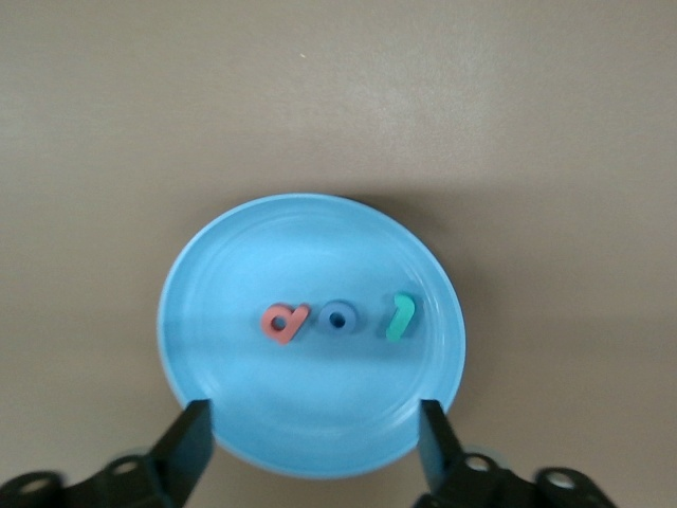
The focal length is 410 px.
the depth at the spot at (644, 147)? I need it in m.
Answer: 0.236 metres
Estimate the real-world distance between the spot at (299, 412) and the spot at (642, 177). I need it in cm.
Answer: 26.7 centimetres
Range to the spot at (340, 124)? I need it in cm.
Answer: 24.8 centimetres
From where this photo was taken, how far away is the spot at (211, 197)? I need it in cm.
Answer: 26.7 centimetres
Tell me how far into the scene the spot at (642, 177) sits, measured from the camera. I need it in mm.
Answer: 241 millimetres
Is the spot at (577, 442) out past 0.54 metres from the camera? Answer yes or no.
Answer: no
